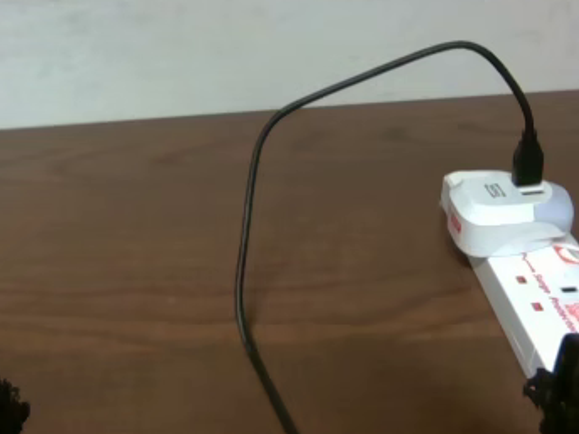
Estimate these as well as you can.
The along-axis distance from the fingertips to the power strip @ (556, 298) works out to 7 inches.
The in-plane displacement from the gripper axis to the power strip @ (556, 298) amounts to 6 inches right and 4 inches down.
